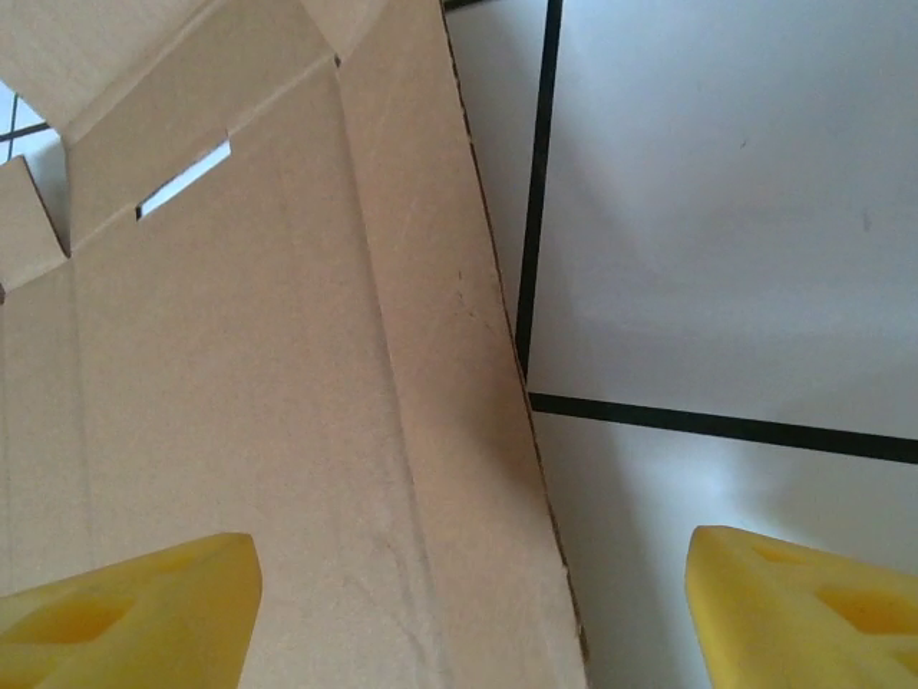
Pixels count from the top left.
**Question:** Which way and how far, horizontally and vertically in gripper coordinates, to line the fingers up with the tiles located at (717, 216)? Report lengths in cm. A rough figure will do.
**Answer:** right by 5 cm, up by 5 cm

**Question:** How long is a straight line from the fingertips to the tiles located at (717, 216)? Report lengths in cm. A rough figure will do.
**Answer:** ~8 cm

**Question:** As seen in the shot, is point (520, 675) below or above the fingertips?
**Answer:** below

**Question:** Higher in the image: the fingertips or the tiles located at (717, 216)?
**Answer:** the tiles located at (717, 216)

